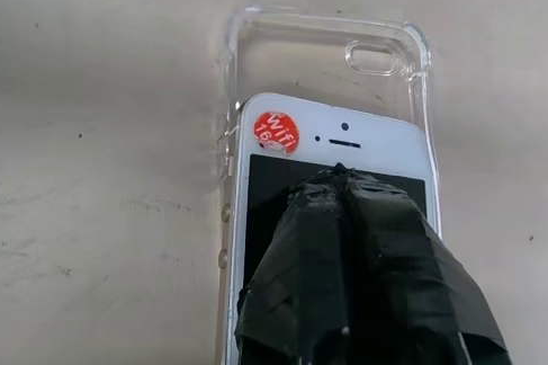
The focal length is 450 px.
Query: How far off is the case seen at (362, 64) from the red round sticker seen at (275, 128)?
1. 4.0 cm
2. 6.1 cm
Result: 1.
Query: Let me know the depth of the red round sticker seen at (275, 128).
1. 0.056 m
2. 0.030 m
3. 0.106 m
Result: 3.
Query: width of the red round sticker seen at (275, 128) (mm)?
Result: 11 mm
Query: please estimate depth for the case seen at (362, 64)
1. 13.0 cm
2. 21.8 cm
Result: 1.
